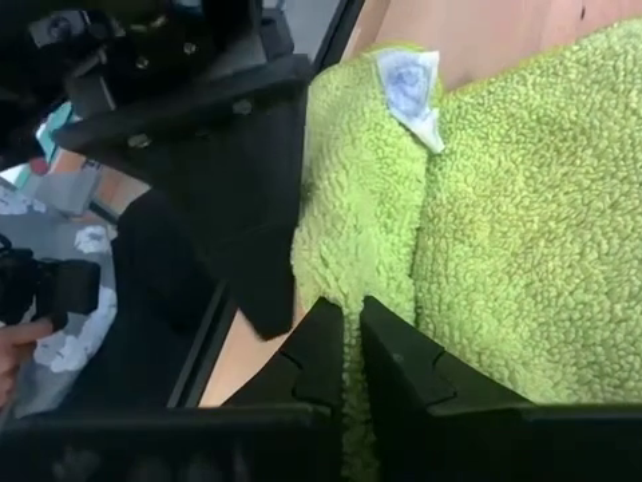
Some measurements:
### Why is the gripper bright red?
The gripper isn't red; it's black.

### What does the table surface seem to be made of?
wood, or a wood-look material

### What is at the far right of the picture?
a fuzzy yellow-green cloth

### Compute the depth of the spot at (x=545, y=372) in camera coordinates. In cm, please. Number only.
10.5

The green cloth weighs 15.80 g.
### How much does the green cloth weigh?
15.80 g

